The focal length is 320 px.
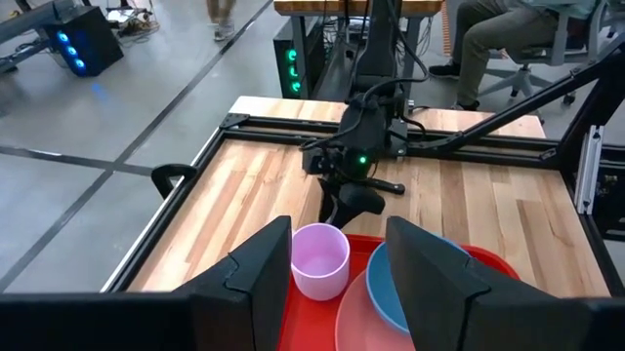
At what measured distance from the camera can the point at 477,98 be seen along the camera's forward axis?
2.110 meters

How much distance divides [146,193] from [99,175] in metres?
0.438

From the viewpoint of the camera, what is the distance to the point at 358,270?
0.507 metres

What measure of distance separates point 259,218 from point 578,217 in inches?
22.48

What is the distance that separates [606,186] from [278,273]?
0.788 m

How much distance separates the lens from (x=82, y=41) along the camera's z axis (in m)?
2.876

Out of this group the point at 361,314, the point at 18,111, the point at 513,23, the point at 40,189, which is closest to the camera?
the point at 361,314

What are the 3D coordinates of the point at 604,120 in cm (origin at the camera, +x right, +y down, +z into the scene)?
(48.7, -9.7, 52.4)

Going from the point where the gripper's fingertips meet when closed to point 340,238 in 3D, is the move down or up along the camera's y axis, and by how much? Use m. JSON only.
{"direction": "down", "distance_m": 0.068}

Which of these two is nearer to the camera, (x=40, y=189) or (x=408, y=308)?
(x=408, y=308)

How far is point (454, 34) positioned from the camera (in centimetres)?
223.3

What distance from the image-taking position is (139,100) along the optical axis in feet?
8.732

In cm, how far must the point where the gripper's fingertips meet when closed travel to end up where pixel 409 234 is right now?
2.6

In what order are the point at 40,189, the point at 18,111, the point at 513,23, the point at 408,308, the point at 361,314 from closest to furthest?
the point at 408,308
the point at 361,314
the point at 513,23
the point at 40,189
the point at 18,111

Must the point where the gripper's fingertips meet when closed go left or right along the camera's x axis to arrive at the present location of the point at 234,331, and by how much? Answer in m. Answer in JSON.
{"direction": "left", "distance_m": 0.023}

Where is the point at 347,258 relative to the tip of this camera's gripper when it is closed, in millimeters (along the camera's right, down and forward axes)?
(34, 90, 318)

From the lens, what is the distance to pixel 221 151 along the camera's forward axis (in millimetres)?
742

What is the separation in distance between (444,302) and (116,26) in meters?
4.568

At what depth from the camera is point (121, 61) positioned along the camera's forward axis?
10.619 ft

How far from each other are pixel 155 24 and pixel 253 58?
5.762 feet

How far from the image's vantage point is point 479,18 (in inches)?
76.33

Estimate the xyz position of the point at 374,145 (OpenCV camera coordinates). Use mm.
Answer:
(82, -45, 435)

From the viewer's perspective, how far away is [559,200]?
0.583 m

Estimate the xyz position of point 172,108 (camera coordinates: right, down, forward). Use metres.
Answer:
(-1.143, -0.560, 2.529)

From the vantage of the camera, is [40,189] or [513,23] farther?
[40,189]

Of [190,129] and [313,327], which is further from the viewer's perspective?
[190,129]

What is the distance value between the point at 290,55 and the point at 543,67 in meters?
1.808
